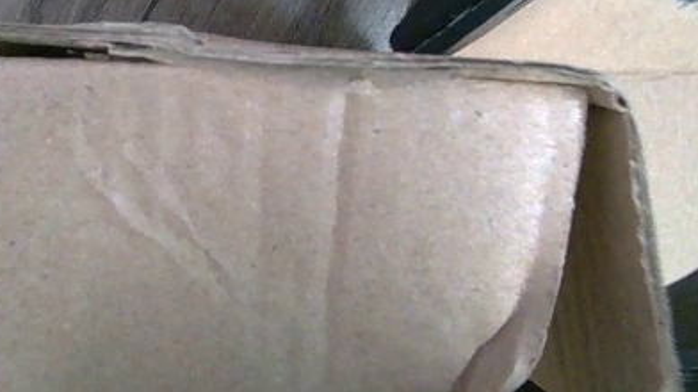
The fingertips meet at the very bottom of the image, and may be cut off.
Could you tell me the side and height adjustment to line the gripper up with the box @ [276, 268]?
right 0.1 inches, up 1.2 inches

